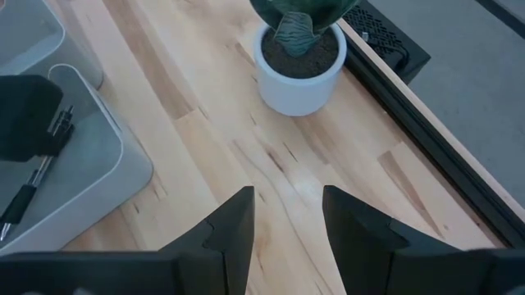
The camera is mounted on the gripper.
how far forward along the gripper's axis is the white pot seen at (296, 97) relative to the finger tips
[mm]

Roughly 189 mm

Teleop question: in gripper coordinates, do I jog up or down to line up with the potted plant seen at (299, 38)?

Up

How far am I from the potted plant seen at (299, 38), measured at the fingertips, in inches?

Roughly 6.4 in

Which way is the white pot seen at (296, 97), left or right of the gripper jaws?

Right

